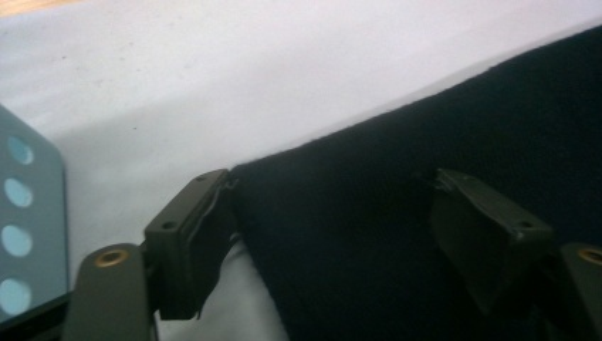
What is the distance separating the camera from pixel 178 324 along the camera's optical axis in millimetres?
85

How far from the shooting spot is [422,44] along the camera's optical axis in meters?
0.144

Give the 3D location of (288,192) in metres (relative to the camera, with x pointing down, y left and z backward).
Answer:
(0.007, 0.004, -0.095)

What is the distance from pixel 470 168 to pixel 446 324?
0.160ft

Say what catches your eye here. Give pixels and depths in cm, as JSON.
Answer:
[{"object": "dark cloth", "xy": [428, 142], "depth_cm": 10.2}]

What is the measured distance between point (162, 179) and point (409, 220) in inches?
3.46

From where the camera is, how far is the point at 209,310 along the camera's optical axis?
0.313 feet

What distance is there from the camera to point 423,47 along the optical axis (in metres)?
0.144

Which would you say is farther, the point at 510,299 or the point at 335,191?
the point at 335,191

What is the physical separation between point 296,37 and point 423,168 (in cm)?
8.9

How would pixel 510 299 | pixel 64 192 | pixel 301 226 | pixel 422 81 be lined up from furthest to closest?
1. pixel 422 81
2. pixel 64 192
3. pixel 301 226
4. pixel 510 299

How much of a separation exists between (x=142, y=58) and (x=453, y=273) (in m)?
0.151

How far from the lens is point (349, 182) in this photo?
96mm

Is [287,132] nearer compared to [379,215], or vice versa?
[379,215]

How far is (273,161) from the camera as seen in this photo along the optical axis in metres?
0.100

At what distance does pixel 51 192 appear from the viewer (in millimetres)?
102

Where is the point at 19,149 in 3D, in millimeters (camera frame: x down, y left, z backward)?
(-6, 86, -93)

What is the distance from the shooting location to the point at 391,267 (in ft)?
0.282
